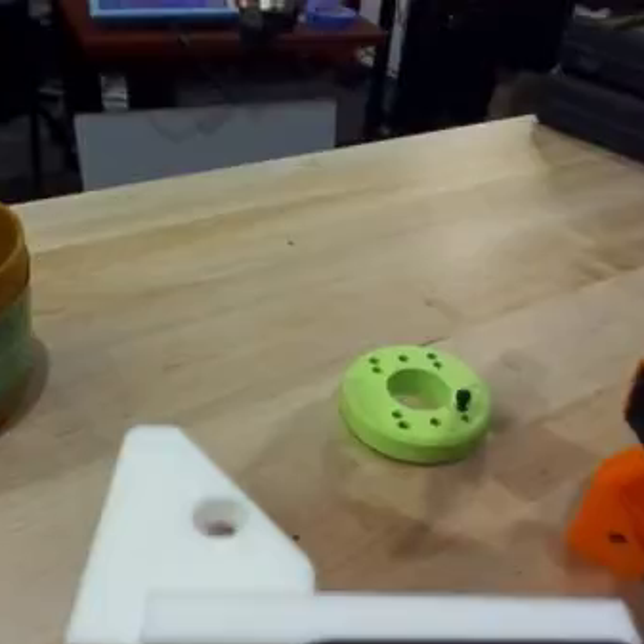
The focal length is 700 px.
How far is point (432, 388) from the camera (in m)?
0.431
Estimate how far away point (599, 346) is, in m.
0.498
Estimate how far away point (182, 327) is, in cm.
47.8
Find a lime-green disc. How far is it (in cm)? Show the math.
Pixel: (415, 394)
Endpoints: (341, 394), (487, 414)
Size in the image = √((487 − 341)² + (414 − 394)²) = 147 px
Physical size ≈ 8.5 cm
Distance = focal length × physical size / size in the image = 700 × 8.5 / 147 = 40.5 cm
